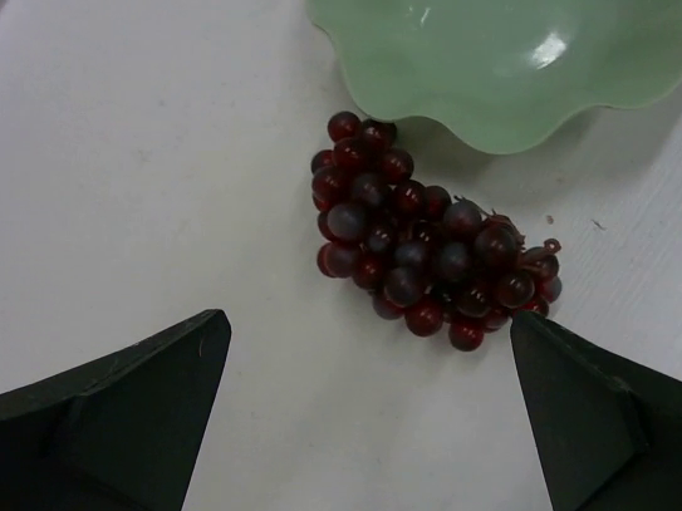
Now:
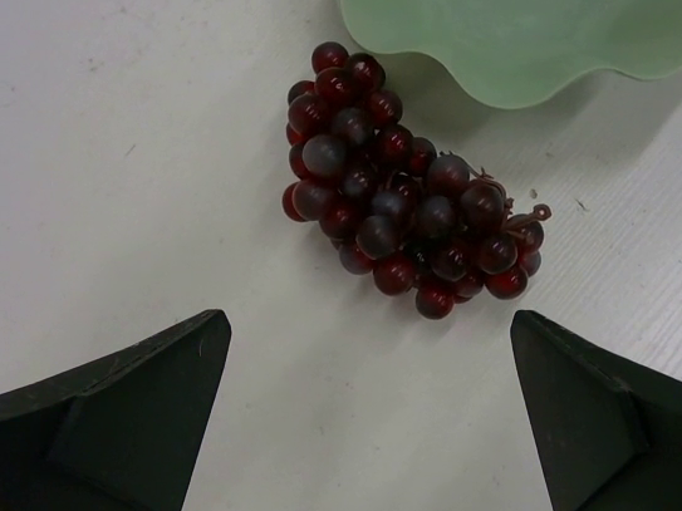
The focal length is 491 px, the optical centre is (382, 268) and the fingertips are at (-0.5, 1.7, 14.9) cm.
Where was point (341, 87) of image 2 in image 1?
[355, 154]
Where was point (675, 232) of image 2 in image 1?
out of view
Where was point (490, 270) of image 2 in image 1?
[511, 304]
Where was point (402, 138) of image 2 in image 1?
[416, 192]
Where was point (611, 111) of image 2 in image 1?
[615, 130]
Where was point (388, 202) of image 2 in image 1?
[410, 252]
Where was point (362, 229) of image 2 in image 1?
[389, 280]
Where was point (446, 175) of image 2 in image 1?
[459, 222]
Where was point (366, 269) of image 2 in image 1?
[398, 314]
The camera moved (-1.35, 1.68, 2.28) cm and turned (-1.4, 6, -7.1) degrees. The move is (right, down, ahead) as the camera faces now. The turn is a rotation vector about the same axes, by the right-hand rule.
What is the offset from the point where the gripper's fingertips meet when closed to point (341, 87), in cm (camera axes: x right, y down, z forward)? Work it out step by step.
In image 1: (355, 154)
Lens distortion: small
With the camera's turn undone = (355, 154) rotated by (1.4, -6, 7.1) degrees = (318, 134)
Parallax in y = 134 - 87 = 47 px
Pixels from centre = 134 - 268 = -134 px
Depth = (focal length · move down - pixels from centre · move ahead) / parallax = (491 · 1.68 - (-134) · 2.28) / 47 = (824.88 - (-305.52)) / 47 = 1130.4 / 47 = 24.1 cm
Right of the camera = (x - centre x) · depth / focal length = (341 - 382) · 24.1 / 491 = -2.0 cm
Down from the camera = (y - centre y) · depth / focal length = (87 - 268) · 24.1 / 491 = -8.9 cm
Offset = (right, down, depth) - fingertips = (-2.0, -8.9, 24.1) - (-0.5, 1.7, 14.9) = (-1.5, -10.6, 9.2) cm
Between the fingers? no
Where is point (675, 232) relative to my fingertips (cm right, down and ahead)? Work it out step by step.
In image 1: out of view, so can't triangulate
Depth ≈ 26.8 cm
Right of the camera = (x - centre x) · depth / focal length = (675 - 382) · 26.8 / 491 = 16.0 cm
Down from the camera = (y - centre y) · depth / focal length = (232 - 268) · 26.8 / 491 = -2.0 cm
Offset = (right, down, depth) - fingertips = (16.0, -2.0, 26.8) - (-0.5, 1.7, 14.9) = (16.5, -3.7, 11.9) cm
Between the fingers? no
